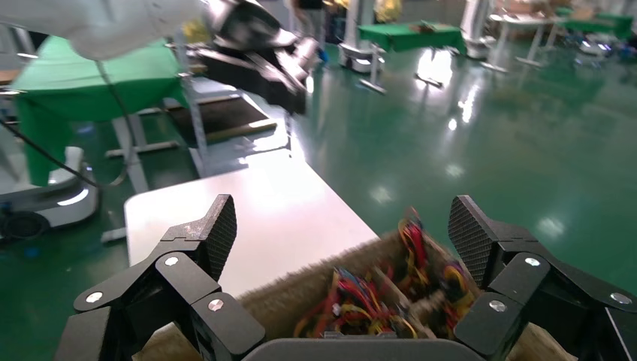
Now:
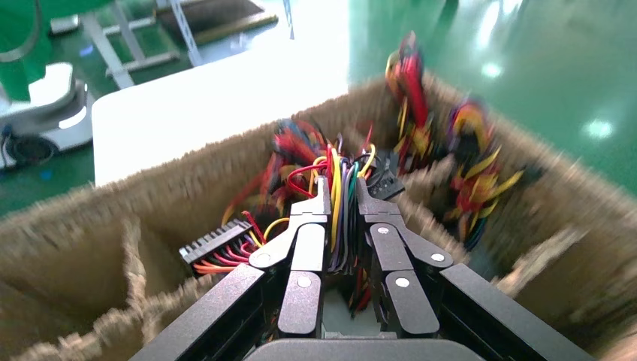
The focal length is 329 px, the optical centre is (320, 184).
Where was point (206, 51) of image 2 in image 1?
[213, 148]
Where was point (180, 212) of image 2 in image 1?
[266, 322]
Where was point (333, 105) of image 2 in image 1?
[365, 250]
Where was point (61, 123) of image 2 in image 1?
[59, 203]
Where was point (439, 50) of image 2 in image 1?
[411, 159]
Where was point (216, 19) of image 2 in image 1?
[223, 121]
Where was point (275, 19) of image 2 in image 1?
[274, 125]
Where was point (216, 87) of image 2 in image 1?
[237, 195]
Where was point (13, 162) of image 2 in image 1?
[0, 238]
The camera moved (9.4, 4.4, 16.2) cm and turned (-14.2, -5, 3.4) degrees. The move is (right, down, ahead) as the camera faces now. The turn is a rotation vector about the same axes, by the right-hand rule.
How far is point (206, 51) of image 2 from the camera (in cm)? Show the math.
In image 1: (213, 148)
Lens distortion: small
Corrected for the turn = (213, 148) rotated by (14.2, 5, -3.4) degrees = (234, 69)
Disparity in x = 234 - 206 = 28 px
Pixels from centre = 234 - 320 = -86 px
Depth = (focal length * move right - pixels from centre * move ahead) / disparity = (329 * 9.4 - (-86) * 16.2) / 28 = (3092.6 - (-1393.2)) / 28 = 4485.8 / 28 = 160.2 cm
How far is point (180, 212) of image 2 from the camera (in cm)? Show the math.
In image 1: (266, 322)
Lens distortion: small
Corrected for the turn = (266, 322) rotated by (14.2, 5, -3.4) degrees = (303, 235)
Disparity in x = 303 - 180 = 123 px
Pixels from centre = 303 - 320 = -17 px
Depth = (focal length * move right - pixels from centre * move ahead) / disparity = (329 * 9.4 - (-17) * 16.2) / 123 = (3092.6 - (-275.4)) / 123 = 3368 / 123 = 27.4 cm
